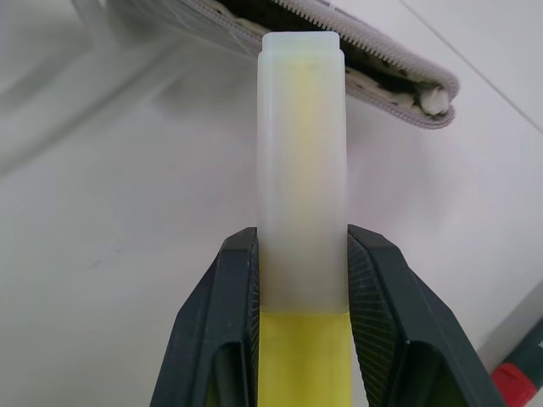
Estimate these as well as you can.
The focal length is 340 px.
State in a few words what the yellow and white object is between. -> the two black gripper fingers
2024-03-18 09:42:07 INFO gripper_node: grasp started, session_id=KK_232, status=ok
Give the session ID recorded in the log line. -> KK_232
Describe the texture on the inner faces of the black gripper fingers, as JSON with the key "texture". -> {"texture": "ridged"}
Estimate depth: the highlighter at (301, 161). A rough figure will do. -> ~0.09 meters
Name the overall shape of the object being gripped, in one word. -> cylindrical
